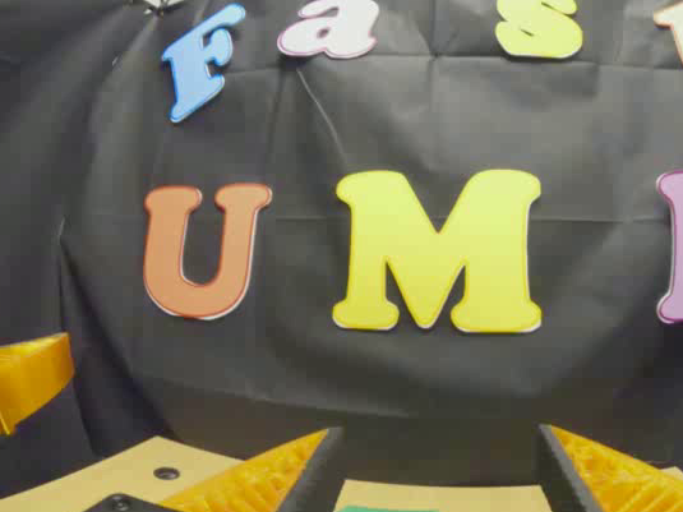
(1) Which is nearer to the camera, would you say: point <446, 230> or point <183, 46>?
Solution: point <446, 230>
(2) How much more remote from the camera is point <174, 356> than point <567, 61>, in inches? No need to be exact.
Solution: 7
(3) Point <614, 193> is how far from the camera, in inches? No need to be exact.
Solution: 22
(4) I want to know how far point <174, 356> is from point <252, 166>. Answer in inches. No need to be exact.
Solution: 18
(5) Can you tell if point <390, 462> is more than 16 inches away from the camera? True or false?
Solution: True.
